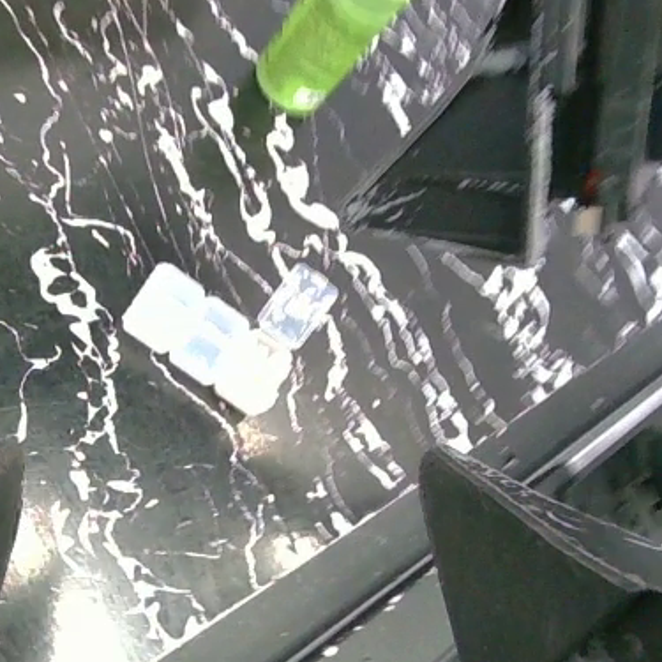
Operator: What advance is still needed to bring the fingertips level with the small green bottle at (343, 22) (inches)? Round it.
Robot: Something like 12 inches.
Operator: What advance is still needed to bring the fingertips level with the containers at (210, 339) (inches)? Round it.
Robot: Something like 6 inches.
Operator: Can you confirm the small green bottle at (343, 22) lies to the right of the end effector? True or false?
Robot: true
